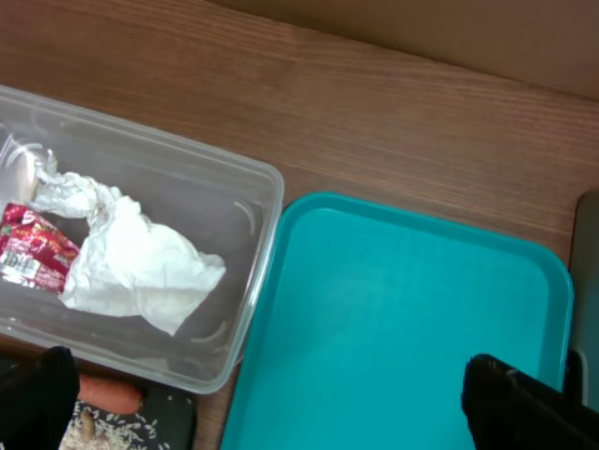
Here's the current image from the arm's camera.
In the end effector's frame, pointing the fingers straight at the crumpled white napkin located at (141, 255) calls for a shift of 12.0 cm to the left and 11.7 cm down.
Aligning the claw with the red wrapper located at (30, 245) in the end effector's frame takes 22.7 cm to the left and 11.1 cm down.
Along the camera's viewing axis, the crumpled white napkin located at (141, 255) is 37.4 cm out.
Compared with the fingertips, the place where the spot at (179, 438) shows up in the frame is lower.
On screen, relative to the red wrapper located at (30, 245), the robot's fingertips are lower.
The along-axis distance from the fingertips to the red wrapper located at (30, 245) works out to 26.0 cm.
